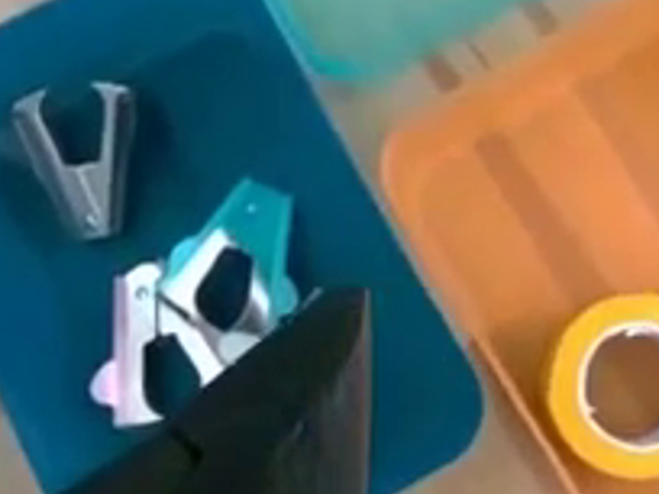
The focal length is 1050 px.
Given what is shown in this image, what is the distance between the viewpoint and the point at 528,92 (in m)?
0.376

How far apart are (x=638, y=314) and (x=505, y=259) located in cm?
5.4

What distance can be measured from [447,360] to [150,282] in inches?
4.47

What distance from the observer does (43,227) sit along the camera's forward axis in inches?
15.42

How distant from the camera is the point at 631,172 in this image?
0.381 m

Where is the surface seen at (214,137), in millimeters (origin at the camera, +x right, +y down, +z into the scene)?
(-41, -41, 391)

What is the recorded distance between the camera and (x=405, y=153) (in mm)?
342

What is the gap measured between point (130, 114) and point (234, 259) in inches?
2.57

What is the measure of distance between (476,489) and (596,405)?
0.052m

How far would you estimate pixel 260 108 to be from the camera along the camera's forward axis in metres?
0.391

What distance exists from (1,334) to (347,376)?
0.901 ft

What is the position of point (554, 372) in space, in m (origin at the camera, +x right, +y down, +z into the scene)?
(0.076, 0.042, 0.351)

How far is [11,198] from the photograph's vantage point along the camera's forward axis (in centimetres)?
39.2

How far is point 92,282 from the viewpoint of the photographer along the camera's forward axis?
0.389m

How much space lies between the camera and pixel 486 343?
37.9 centimetres

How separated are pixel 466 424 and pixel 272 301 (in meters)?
0.084

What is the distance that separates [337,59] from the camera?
395 millimetres

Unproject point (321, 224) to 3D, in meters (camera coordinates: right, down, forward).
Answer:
(-0.002, -0.009, 0.383)
